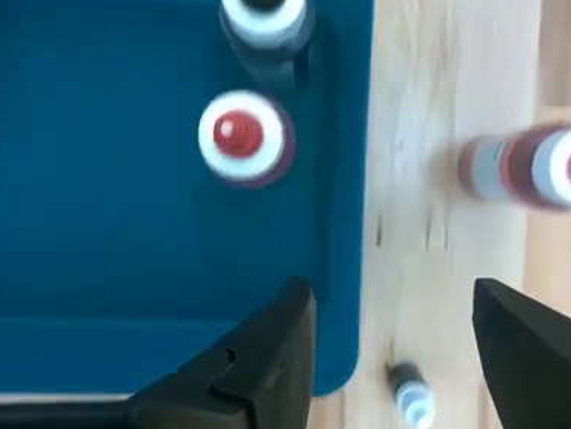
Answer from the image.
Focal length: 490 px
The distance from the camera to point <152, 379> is 21cm.
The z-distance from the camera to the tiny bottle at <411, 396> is 23cm.
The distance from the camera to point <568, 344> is 7cm.
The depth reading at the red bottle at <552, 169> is 16cm.
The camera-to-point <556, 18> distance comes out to 24cm.
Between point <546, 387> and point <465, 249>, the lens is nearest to point <546, 387>.
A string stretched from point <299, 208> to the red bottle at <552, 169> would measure 13cm.
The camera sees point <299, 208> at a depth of 26cm.
